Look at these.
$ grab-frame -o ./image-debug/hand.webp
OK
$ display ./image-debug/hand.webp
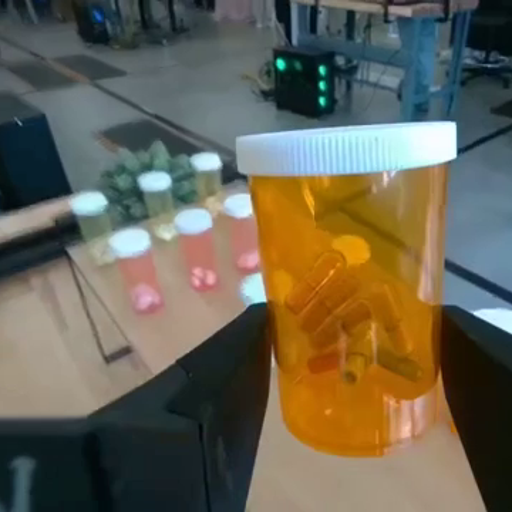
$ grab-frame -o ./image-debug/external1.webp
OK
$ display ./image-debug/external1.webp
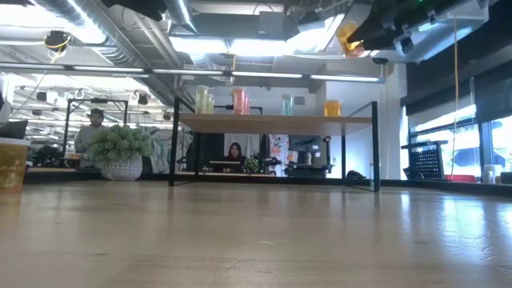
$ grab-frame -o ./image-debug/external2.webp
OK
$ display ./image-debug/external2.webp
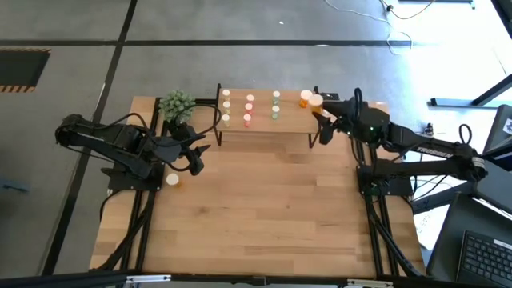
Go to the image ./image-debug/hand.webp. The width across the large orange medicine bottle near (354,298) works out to 3.8 cm.
